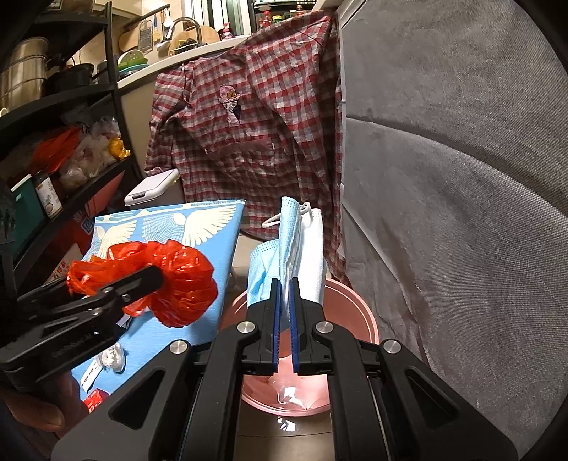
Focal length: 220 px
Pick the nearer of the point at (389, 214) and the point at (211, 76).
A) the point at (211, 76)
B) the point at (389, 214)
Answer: B
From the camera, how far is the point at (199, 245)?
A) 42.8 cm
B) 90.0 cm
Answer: A
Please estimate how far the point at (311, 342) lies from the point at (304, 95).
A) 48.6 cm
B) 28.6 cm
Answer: A
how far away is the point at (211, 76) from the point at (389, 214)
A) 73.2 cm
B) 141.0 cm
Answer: A
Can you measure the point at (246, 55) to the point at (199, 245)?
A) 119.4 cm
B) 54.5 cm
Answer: B
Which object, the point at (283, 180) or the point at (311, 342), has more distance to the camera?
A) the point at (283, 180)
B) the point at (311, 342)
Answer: A
